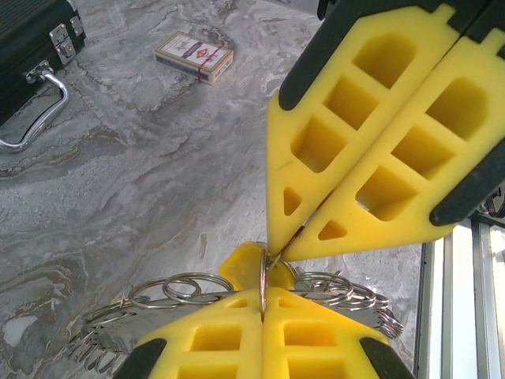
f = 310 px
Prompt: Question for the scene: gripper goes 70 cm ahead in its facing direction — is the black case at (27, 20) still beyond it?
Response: Nope.

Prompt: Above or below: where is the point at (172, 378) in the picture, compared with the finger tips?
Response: Below.

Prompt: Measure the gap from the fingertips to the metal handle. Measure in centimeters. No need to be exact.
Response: 38 cm.

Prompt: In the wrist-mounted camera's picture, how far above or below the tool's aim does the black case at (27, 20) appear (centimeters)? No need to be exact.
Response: 9 cm up.

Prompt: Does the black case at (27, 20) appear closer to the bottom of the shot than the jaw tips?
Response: Nope.

